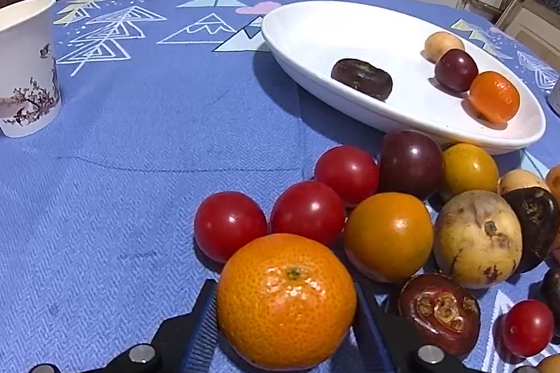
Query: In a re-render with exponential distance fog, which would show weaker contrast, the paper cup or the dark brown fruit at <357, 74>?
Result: The dark brown fruit
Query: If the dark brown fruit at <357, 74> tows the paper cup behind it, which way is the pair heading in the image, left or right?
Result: Right
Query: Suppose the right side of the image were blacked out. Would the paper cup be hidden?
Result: No
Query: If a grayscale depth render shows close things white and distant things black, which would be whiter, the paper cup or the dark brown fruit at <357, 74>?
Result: The paper cup
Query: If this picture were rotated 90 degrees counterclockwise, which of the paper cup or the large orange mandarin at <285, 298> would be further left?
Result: The paper cup
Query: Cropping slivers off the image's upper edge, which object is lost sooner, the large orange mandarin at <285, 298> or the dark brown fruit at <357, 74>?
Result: The dark brown fruit
